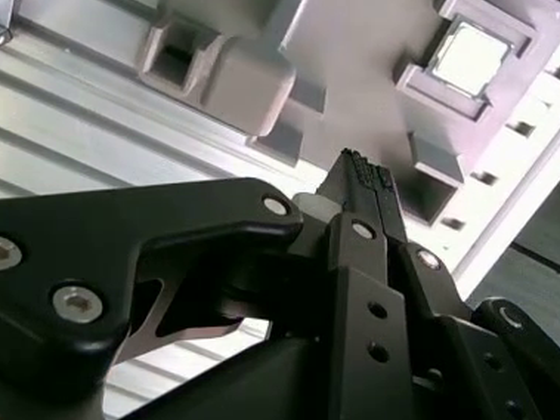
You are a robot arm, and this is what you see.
Can you tell how far pixel column 118, row 156 is from the camera? Answer in cm. about 40.7 centimeters
Can you tell how far pixel column 135, row 48 is from the camera? Answer in cm. about 36.8 centimeters
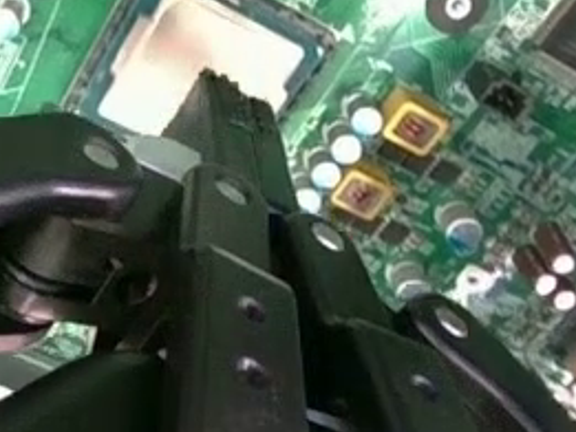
Can you tell how far pixel column 65, row 311 is from the camera? Answer in cm. about 10.8 centimeters
Can you tell how far pixel column 283, row 157 is from the camera? Answer in cm. about 14.8 centimeters
